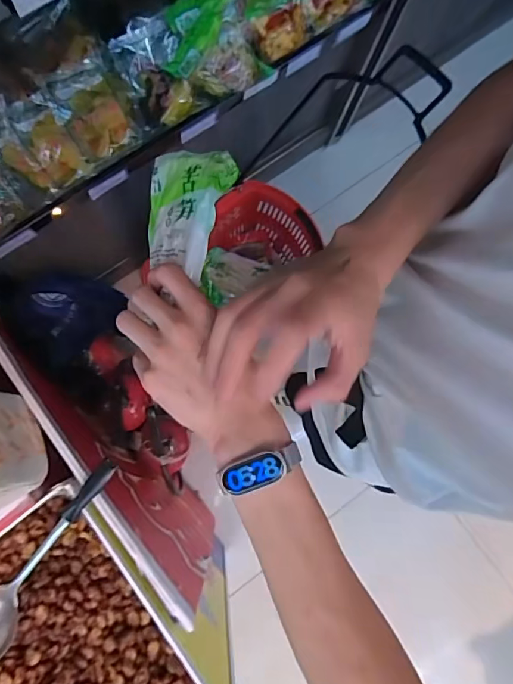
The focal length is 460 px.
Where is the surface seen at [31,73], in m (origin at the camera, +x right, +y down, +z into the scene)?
(-0.476, -0.568, 0.870)

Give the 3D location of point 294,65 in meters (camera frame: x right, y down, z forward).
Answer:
(0.081, -0.644, 1.014)

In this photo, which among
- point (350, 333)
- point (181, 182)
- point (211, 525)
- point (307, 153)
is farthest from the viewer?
point (307, 153)

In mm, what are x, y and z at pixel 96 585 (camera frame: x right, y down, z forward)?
(-230, 336, 660)

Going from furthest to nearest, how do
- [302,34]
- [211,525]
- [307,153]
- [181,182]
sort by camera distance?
[307,153] > [211,525] > [302,34] > [181,182]

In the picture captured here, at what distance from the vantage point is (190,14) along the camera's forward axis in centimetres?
85.9

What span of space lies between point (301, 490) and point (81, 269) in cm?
117.1

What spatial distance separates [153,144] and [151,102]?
8.8 centimetres

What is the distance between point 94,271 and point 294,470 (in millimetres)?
1193

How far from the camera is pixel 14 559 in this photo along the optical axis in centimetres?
65.3

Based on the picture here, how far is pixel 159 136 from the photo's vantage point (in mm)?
941

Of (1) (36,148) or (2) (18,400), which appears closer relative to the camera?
(2) (18,400)

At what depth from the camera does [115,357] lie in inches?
45.60

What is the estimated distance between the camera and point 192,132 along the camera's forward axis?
97.3 centimetres

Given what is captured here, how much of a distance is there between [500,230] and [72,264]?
1.195 meters

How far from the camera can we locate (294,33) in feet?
3.174

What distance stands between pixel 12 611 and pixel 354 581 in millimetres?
552

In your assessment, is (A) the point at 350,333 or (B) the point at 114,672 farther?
(B) the point at 114,672

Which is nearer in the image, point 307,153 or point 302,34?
point 302,34

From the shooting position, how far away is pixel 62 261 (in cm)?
123.6

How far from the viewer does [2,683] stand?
620 mm

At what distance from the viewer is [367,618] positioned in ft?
1.057

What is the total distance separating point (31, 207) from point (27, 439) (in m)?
0.518
